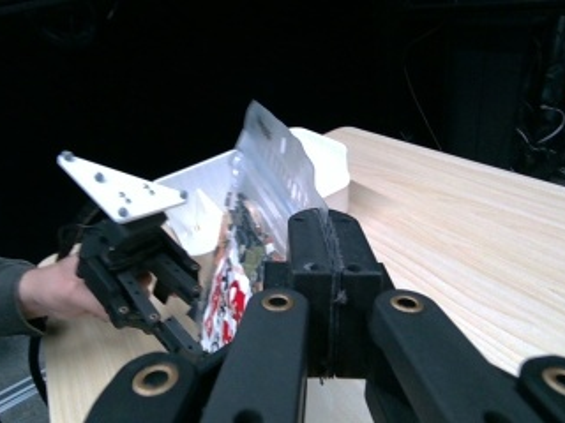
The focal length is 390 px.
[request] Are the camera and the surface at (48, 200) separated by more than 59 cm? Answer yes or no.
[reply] yes
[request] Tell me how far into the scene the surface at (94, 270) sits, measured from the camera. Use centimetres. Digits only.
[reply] 29
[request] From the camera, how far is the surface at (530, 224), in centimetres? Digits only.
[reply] 42
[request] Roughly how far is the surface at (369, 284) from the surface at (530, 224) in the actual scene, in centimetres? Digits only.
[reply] 43
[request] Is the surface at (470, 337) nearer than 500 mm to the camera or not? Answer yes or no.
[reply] yes
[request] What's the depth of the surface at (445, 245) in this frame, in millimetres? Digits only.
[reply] 416
